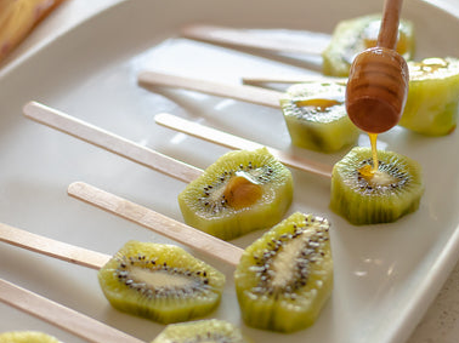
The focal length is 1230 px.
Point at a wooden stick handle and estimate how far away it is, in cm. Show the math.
Location: (239, 143)
Edge pixels: (154, 116), (332, 172)
Apparent span = √((332 - 154)² + (172 - 116)²) = 187 px
True span ≈ 8.9 cm
Distance = focal length × true span / apparent span = 1230 × 8.9 / 187 = 58.5 cm
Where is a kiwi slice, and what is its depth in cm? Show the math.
Location: (160, 283)
Edge pixels: (98, 272), (221, 293)
Apparent span = √((221 - 98)² + (293 - 272)²) = 125 px
True span ≈ 5.1 cm
Distance = focal length × true span / apparent span = 1230 × 5.1 / 125 = 50.2 cm
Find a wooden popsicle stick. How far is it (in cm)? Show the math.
Location: (157, 223)
Edge pixels: (69, 186), (239, 257)
Apparent span = √((239 - 69)² + (257 - 186)²) = 184 px
True span ≈ 7.9 cm
Distance = focal length × true span / apparent span = 1230 × 7.9 / 184 = 52.8 cm
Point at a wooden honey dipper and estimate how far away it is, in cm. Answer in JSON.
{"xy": [380, 69], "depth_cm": 51.0}
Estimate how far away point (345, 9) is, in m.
0.685
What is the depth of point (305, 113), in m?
0.582
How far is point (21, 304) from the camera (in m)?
0.494
